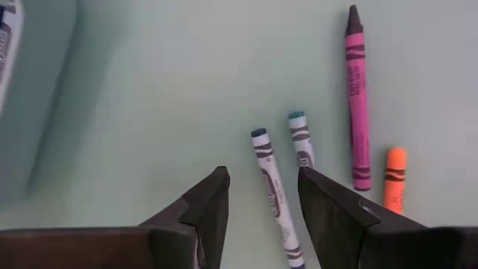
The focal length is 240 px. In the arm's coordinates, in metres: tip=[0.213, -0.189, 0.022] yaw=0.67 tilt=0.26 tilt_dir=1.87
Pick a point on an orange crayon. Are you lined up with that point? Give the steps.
Orange crayon: pixel (393, 190)
Where the gripper would land: (253, 163)
Offset right in the picture ~ 0.079 m
Offset up in the picture ~ -0.015 m
Picture right, in the arm's axes = (cos(yaw), sin(yaw)) = (cos(0.67), sin(0.67)) = (0.784, 0.621)
Picture up, in the arm's axes = (-sin(yaw), cos(yaw)) = (-0.621, 0.784)
Move = offset right * picture right + offset up * picture up = 0.079 * (0.784, 0.621) + (-0.015) * (-0.621, 0.784) = (0.071, 0.037) m
Target = tip + move = (0.213, -0.189) + (0.071, 0.037) = (0.284, -0.152) m
Length of the move = sqrt(0.071**2 + 0.037**2) = 0.080 m
Lined up (within 0.02 m)? 0.080 >= 0.02, so no
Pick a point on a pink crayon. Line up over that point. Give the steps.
Pink crayon: pixel (354, 32)
Where the gripper would land: (253, 163)
Offset right in the picture ~ 0.047 m
Offset up in the picture ~ 0.069 m
Picture right, in the arm's axes = (cos(yaw), sin(yaw)) = (cos(0.67), sin(0.67)) = (0.784, 0.621)
Picture up, in the arm's axes = (-sin(yaw), cos(yaw)) = (-0.621, 0.784)
Move = offset right * picture right + offset up * picture up = 0.047 * (0.784, 0.621) + 0.069 * (-0.621, 0.784) = (-0.006, 0.083) m
Target = tip + move = (0.213, -0.189) + (-0.006, 0.083) = (0.207, -0.106) m
Length of the move = sqrt((-0.006)**2 + 0.083**2) = 0.083 m
Lined up before moving (within 0.02 m)? 0.083 >= 0.02, so no
